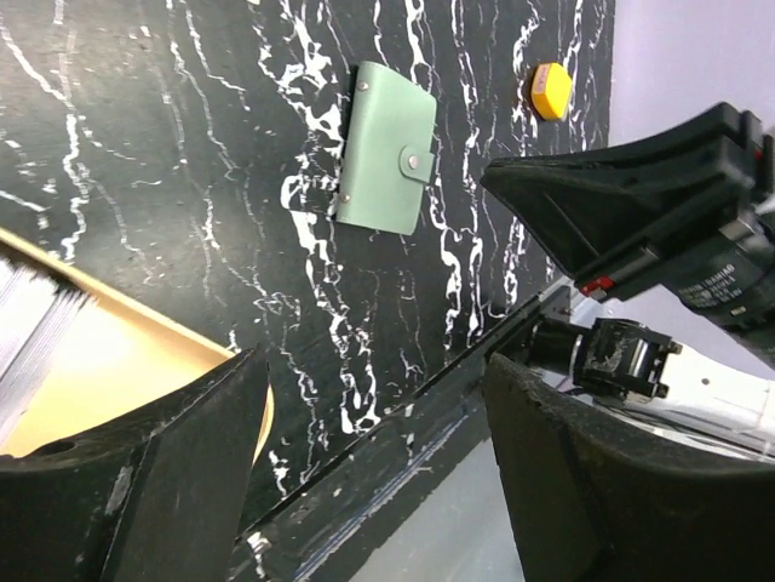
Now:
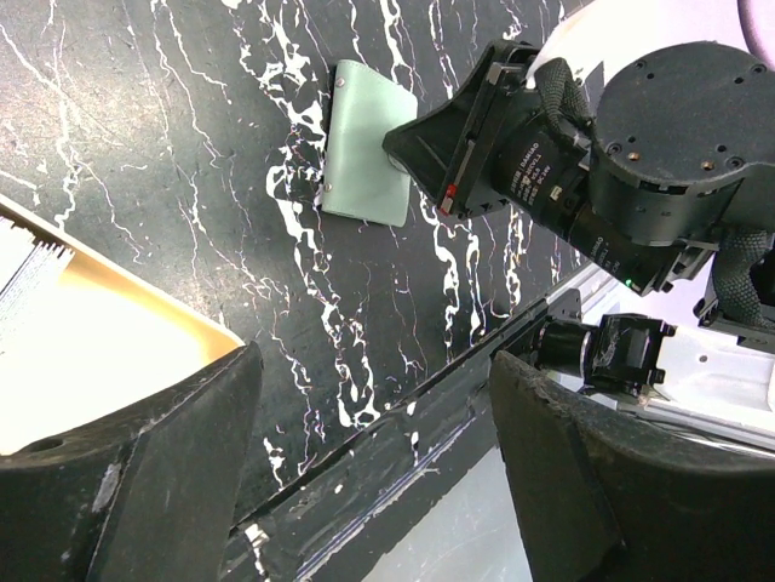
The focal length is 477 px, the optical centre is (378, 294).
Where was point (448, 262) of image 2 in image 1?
[453, 266]
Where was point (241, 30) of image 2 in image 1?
[262, 29]
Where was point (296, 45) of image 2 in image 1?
[317, 44]
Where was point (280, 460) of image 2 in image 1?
[284, 470]
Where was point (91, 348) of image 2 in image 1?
[100, 376]
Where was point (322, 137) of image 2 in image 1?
[339, 143]
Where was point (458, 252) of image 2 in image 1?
[462, 256]
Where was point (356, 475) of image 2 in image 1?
[354, 478]
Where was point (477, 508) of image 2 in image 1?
[462, 499]
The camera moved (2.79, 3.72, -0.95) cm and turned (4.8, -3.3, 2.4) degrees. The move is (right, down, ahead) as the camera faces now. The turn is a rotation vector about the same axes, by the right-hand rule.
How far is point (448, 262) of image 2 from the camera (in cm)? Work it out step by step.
In image 1: (453, 266)
Lens distortion: small
Without the rotation = (453, 266) rotated by (-4.8, 3.3, -2.4) degrees = (481, 302)
Disparity in y = 302 - 262 = 40 px
Pixels from centre = 302 - 294 = 8 px
Depth = (focal length * move down - pixels from centre * move ahead) / disparity = (477 * 3.72 - 8 * (-0.95)) / 40 = (1774.44 - (-7.6)) / 40 = 1782.04 / 40 = 44.6 cm
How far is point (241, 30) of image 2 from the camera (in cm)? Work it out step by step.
In image 1: (262, 29)
Lens distortion: small
Without the rotation = (262, 29) rotated by (-4.8, 3.3, -2.4) degrees = (285, 86)
Disparity in y = 86 - 30 = 56 px
Pixels from centre = 86 - 294 = -208 px
Depth = (focal length * move down - pixels from centre * move ahead) / disparity = (477 * 3.72 - (-208) * (-0.95)) / 56 = (1774.44 - 197.6) / 56 = 1576.84 / 56 = 28.2 cm
